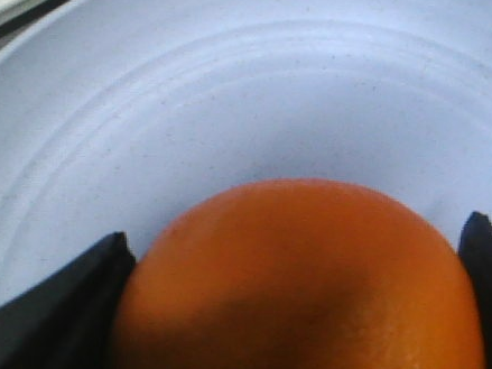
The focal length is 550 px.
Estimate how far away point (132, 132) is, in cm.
16.7
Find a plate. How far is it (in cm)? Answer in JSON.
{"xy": [395, 67], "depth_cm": 17.9}
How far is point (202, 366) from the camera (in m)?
0.081
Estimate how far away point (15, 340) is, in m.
0.072
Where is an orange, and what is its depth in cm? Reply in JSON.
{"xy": [313, 285], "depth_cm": 8.6}
